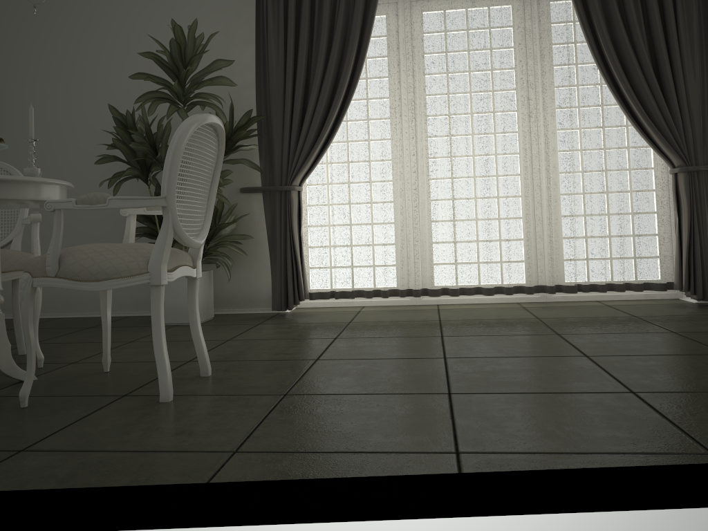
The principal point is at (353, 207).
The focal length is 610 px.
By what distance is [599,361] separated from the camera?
2.55 m

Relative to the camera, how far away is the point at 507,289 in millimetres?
4411

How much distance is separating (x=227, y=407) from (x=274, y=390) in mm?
249

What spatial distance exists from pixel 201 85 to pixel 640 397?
3113 millimetres

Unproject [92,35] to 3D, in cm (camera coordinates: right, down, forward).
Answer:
(-214, -141, 500)

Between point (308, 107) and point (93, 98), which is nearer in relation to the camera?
point (308, 107)

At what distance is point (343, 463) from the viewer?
1.51m

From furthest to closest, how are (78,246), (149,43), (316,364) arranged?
(149,43) > (316,364) > (78,246)

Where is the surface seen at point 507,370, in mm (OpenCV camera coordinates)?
(617, 655, 2449)

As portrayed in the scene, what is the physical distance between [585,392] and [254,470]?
1.19m

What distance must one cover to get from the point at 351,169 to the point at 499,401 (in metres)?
2.81

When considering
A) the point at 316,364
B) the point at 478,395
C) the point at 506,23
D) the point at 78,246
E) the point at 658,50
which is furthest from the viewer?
the point at 506,23

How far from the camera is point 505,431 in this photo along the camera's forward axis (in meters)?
1.71

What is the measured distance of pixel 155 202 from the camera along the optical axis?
2.17m

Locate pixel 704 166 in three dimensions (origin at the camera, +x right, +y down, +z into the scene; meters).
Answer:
(2.35, -0.28, 4.09)

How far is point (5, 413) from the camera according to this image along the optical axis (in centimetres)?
210

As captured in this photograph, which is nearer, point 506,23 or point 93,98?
point 506,23

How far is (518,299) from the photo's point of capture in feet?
15.5

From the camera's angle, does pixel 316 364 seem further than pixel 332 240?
No

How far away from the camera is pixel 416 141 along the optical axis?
4.55 meters

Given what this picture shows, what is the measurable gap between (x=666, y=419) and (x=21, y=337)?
10.0ft

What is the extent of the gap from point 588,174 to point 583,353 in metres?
2.05

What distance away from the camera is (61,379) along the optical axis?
2606 millimetres
